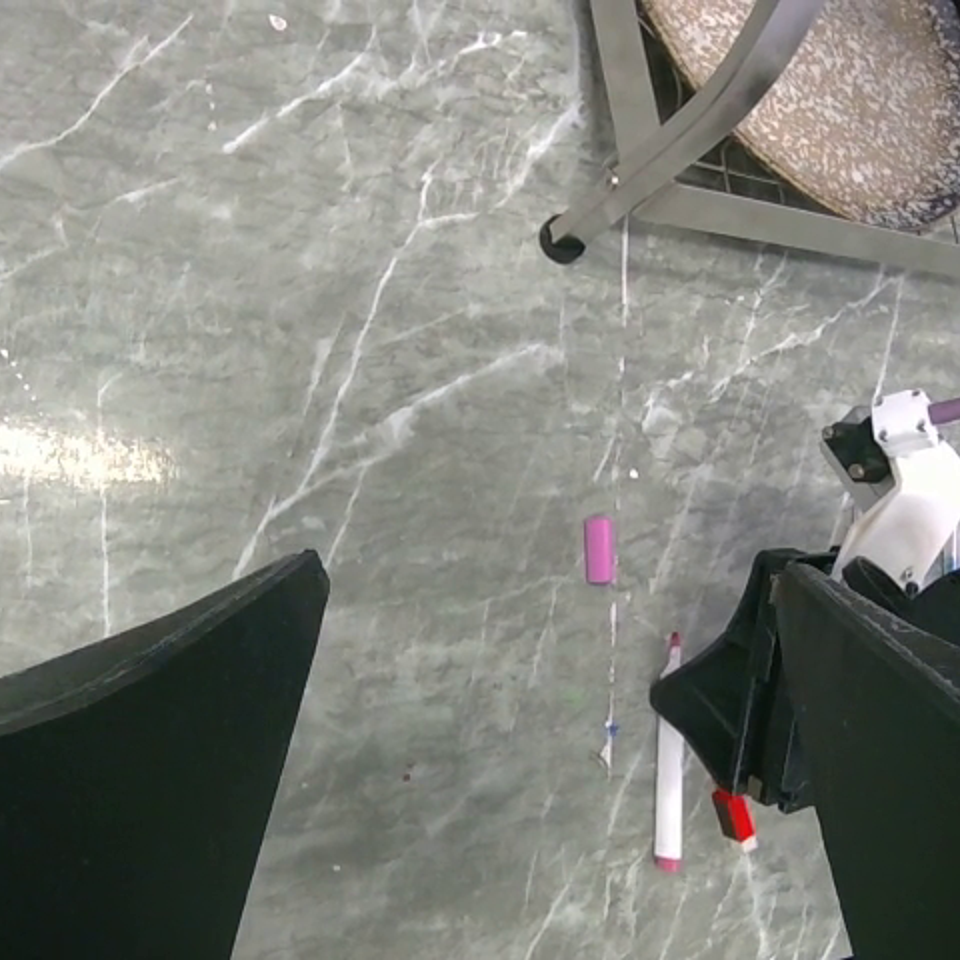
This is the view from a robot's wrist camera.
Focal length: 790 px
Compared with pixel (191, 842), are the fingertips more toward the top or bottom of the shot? The fingertips are nearer the top of the shot than pixel (191, 842).
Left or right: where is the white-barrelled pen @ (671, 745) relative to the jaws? Should be right.
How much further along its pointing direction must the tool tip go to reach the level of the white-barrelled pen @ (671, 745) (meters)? About 0.066 m along the axis.
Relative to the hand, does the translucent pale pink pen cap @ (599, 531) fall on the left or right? Right, I think.
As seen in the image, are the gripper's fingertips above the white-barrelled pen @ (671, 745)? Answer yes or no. Yes.
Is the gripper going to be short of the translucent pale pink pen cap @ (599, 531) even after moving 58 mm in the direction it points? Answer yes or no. yes
